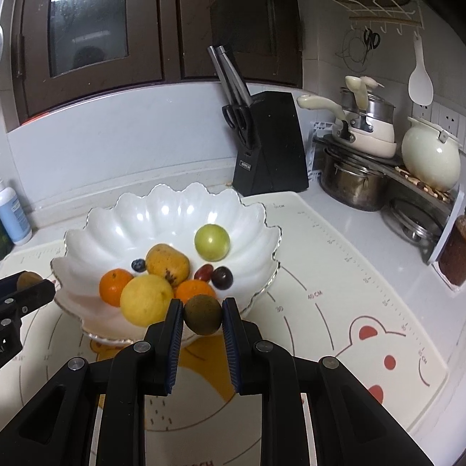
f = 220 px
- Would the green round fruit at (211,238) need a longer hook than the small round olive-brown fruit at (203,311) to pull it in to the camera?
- yes
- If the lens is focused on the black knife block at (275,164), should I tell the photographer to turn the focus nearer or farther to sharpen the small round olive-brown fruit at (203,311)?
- nearer
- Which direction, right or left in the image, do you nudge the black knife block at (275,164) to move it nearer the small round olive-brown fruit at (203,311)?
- left
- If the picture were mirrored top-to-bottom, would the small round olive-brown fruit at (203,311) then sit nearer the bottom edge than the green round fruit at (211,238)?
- no
